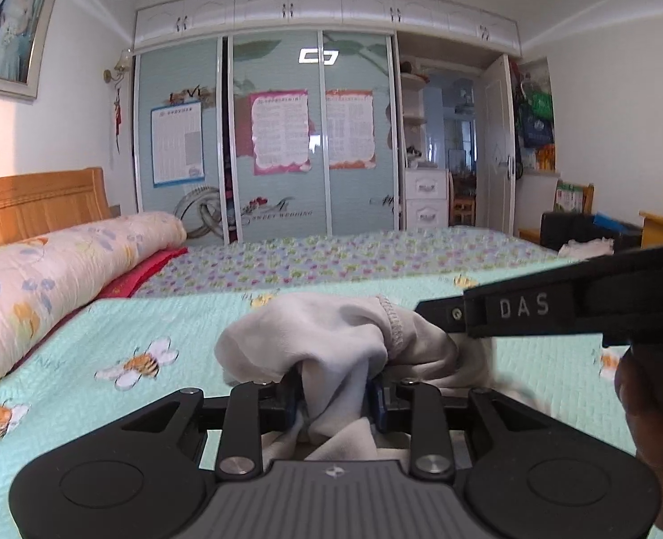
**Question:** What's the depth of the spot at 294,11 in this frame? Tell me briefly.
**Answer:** Depth: 1.99 m.

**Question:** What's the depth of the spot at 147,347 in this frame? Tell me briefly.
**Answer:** Depth: 0.61 m.

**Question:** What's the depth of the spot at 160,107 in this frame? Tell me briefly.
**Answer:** Depth: 2.08 m.

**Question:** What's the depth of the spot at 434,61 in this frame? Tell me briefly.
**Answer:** Depth: 2.66 m.

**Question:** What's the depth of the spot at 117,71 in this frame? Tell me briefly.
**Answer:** Depth: 1.69 m.

